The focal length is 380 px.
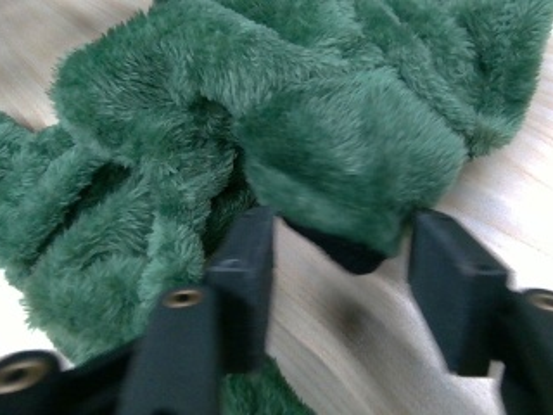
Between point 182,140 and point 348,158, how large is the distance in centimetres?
4.4

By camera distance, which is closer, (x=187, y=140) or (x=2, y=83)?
(x=187, y=140)

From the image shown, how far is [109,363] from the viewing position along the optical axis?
63mm

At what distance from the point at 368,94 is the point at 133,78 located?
0.201ft

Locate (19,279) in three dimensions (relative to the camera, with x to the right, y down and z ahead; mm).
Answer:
(-84, 24, 129)

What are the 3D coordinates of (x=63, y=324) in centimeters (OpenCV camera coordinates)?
(-5.9, 3.2, 10.8)

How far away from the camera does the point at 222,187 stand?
11.2cm

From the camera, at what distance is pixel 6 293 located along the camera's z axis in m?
0.162

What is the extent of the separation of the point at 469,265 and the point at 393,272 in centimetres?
6.5

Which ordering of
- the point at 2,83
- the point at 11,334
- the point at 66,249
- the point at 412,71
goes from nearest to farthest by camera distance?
the point at 412,71 < the point at 66,249 < the point at 11,334 < the point at 2,83

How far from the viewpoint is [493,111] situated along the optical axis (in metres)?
0.101

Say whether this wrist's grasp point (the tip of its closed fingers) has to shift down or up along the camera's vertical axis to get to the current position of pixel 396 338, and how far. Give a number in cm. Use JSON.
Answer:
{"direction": "down", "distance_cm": 3.6}

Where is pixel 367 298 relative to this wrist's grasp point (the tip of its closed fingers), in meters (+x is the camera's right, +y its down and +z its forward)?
(0.014, 0.025, 0.017)

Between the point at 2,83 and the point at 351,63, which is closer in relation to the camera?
the point at 351,63

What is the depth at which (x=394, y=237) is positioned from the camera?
0.092 metres

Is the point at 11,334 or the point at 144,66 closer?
the point at 144,66

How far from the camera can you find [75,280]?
0.112m

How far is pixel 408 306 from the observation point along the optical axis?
0.407 feet

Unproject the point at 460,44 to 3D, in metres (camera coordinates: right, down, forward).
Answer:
(0.049, -0.044, 0.096)

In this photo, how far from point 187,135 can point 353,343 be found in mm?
83

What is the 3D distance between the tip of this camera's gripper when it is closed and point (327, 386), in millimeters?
51

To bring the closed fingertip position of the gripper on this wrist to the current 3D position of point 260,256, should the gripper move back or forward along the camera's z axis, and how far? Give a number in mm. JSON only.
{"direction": "back", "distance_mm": 36}

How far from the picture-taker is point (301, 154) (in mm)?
92

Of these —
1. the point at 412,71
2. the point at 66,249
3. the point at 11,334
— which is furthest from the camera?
the point at 11,334

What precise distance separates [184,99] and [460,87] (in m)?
0.074

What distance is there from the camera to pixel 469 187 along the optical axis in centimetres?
13.9
